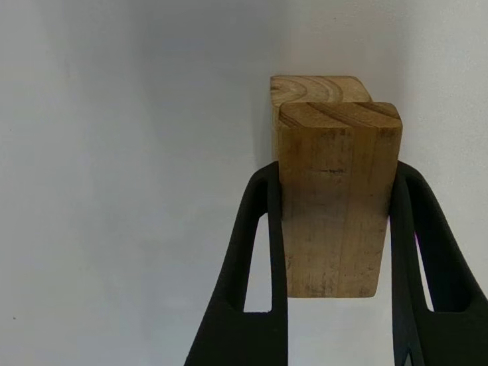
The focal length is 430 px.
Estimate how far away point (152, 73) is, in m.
0.138
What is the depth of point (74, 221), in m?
0.163
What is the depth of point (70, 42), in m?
0.132
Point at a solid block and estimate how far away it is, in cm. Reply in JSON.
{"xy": [334, 218], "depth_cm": 12.4}
